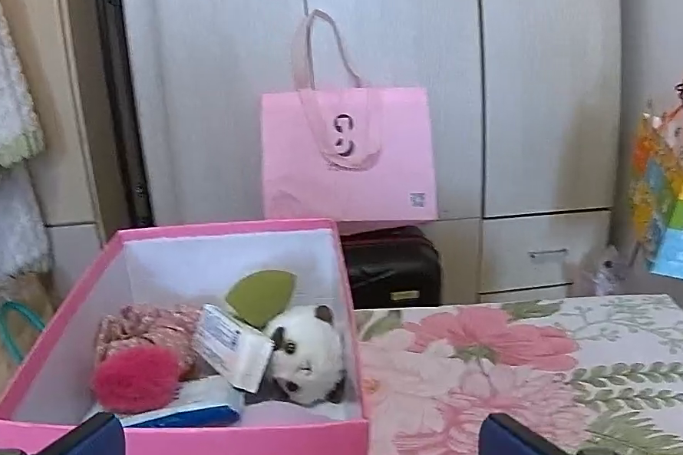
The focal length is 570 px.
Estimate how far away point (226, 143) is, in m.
1.116
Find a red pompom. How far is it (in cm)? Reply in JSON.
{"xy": [135, 378], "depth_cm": 38.4}
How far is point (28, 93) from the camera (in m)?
1.059
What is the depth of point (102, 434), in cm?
12.3
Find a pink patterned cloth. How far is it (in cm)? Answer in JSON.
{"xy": [143, 321], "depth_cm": 46.5}
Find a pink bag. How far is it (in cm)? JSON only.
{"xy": [349, 153], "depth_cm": 101.8}
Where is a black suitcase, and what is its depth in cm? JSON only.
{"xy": [393, 265], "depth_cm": 100.5}
